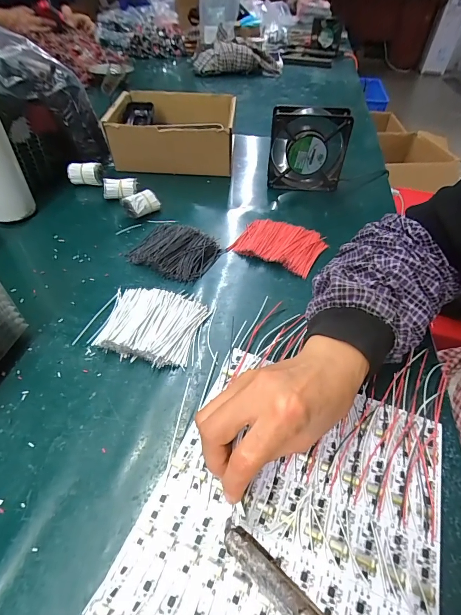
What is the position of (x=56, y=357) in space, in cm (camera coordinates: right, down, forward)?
(-17.6, 5.1, 33.3)

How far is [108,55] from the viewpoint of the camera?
5.014 feet

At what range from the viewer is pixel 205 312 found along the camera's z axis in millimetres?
370

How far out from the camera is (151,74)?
1736 mm

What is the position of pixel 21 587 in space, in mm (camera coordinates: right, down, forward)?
(-133, 178, 209)

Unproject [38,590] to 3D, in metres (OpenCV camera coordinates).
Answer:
(-0.122, 0.179, 0.209)

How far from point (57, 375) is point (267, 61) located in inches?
55.77

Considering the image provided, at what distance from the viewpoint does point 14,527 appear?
0.231m

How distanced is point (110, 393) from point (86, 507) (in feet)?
0.307

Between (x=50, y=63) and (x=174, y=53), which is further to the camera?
(x=174, y=53)

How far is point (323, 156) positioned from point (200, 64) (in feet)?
3.316

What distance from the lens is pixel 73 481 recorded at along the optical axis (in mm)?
253

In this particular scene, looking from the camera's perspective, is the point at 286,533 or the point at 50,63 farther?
the point at 50,63

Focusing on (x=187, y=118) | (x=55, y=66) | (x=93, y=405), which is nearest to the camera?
(x=93, y=405)

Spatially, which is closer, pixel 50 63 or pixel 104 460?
pixel 104 460

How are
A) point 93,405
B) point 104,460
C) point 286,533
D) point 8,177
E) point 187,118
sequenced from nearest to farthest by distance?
point 286,533 < point 104,460 < point 93,405 < point 8,177 < point 187,118

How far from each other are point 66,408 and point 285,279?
0.280 metres

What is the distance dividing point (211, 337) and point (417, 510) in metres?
0.223

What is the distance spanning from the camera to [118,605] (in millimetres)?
203

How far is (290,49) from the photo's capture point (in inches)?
55.55

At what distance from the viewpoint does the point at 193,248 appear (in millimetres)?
437

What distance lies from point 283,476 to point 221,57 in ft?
4.644

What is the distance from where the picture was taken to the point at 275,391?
21.2cm
